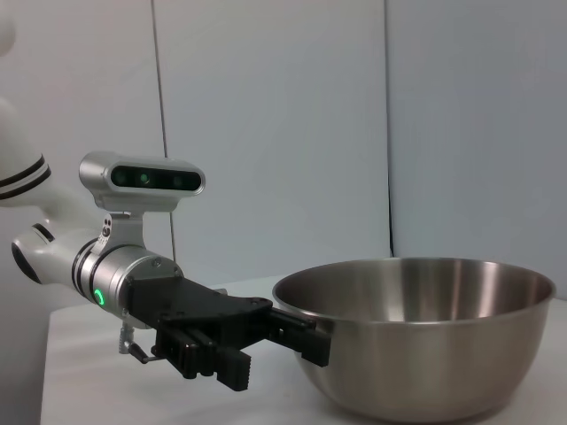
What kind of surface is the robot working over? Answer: It's working over a plain white tabletop.
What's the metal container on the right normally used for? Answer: Mixing or holding food
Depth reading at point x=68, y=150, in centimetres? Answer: Approximately 77.5 centimeters.
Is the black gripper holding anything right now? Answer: No, nothing between its fingers
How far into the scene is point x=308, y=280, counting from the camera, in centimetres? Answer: Approximately 52.0 centimeters.
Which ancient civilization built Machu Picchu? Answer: The Inca
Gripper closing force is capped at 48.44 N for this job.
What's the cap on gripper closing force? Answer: The closing force is capped at 48.44 N.
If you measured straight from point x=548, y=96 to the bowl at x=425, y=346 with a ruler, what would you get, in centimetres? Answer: Approximately 43.5 centimeters.
